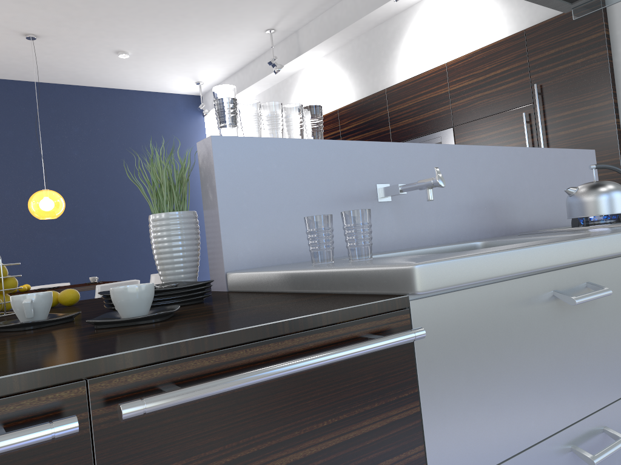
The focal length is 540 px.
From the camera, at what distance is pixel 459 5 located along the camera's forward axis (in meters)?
4.86

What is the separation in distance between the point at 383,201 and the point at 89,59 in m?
5.88

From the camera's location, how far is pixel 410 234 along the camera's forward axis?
1.97m

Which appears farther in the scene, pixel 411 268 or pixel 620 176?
pixel 620 176

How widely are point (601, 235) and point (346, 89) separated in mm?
5155

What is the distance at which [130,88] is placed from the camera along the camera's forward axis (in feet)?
25.7

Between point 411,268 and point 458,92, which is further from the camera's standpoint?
point 458,92

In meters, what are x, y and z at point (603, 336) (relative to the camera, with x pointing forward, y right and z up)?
(1.33, 0.73, -0.26)

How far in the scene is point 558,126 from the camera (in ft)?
13.6

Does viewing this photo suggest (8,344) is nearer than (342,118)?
Yes

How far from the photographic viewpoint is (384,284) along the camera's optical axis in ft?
3.27

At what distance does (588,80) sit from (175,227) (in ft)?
11.7

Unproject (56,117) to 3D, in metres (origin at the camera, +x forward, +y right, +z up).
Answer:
(7.27, -3.43, 1.56)

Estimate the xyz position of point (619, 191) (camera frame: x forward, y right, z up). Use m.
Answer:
(1.99, 1.14, 0.15)

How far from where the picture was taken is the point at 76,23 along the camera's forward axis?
5574mm

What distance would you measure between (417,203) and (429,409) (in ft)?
3.75

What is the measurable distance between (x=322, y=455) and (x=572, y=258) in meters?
0.76

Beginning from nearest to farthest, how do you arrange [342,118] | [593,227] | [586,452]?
[586,452] → [593,227] → [342,118]

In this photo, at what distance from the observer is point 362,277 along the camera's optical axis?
1043mm

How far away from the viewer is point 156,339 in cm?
73

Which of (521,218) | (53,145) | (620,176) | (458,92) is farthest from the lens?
(53,145)

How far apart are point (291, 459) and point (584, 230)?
1.52 metres

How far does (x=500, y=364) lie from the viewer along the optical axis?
1.08 meters
